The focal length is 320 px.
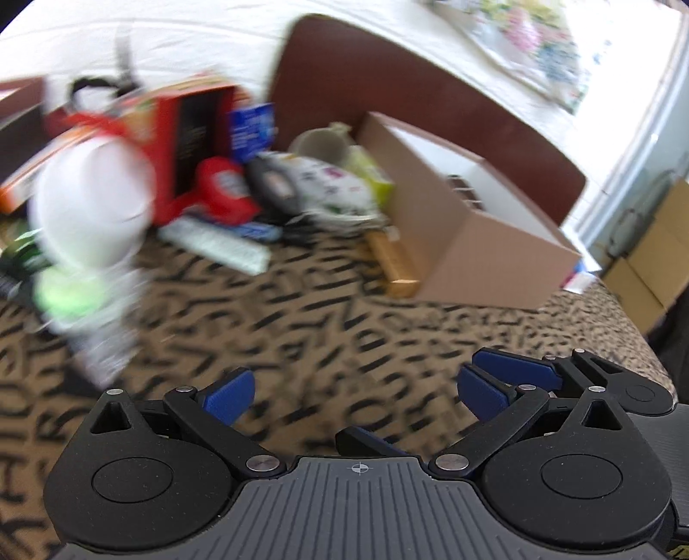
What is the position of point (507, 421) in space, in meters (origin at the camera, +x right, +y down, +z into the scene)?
(0.040, 0.033, 0.073)

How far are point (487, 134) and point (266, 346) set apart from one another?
0.56m

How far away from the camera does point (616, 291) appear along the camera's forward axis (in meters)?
1.16

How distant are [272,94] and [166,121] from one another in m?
0.28

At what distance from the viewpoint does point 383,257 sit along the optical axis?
332 mm

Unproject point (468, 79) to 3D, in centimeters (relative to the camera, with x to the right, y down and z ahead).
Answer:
(20.6, -38.8, 46.9)

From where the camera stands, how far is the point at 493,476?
0.05 meters

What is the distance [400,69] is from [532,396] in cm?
50.1

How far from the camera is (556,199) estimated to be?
71.9 centimetres

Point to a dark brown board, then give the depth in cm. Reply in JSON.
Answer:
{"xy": [388, 86], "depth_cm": 42.8}

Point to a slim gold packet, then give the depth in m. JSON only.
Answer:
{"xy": [394, 263], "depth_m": 0.332}

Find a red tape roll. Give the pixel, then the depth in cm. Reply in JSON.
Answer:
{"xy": [224, 190], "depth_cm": 26.2}

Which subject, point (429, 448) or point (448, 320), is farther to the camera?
point (448, 320)

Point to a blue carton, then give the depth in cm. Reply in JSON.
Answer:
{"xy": [252, 127], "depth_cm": 29.1}

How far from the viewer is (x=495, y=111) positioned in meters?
0.50

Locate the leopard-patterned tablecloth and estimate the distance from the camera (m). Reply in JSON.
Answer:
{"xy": [302, 328], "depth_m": 0.253}

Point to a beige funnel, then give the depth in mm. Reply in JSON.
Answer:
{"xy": [319, 144], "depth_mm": 421}

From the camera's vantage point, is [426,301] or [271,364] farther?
[426,301]

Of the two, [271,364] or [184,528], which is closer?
[184,528]

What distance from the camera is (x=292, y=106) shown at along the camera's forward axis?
0.41 meters

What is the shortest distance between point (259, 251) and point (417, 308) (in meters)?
0.17

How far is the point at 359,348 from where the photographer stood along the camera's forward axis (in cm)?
26.1

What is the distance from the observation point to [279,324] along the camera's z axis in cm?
24.6
